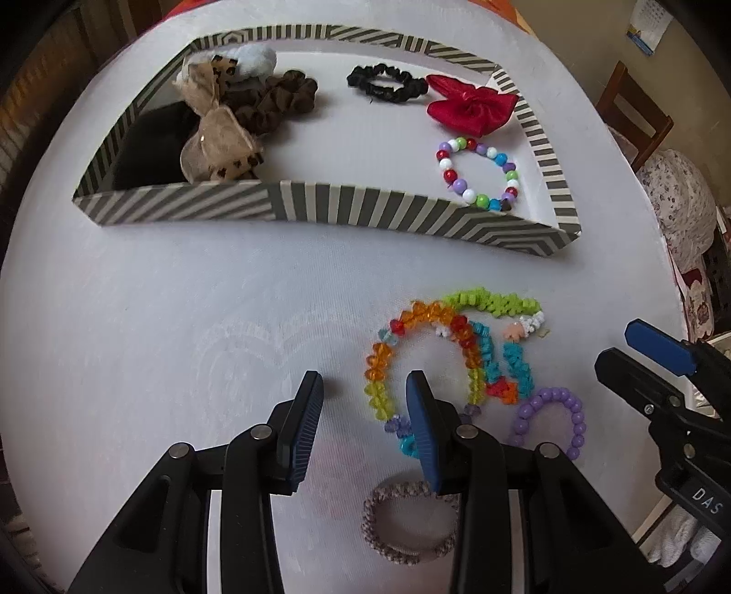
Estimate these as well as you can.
Depth-wise, the striped tray at column 366, row 210 or the red bow at column 471, row 108: which comes first?
the striped tray
i need the depth for the point at column 197, row 148
0.118 metres
Estimate how far the red bow at column 471, row 108 lies from the point at column 197, row 148 in the physical scene.
0.198 metres
Checking: how far is the point at column 227, row 173 from my camera right now?
0.124 metres
What is the depth value of the point at column 308, row 504?
0.111 metres
Depth reading at the point at column 517, row 382?
0.137 metres
Find the distance between the striped tray at column 366, row 210 and the point at column 246, row 204.
0.060 metres
What's the camera-distance offset of the point at column 211, row 288 beyond the point at column 548, row 448?
0.066 metres
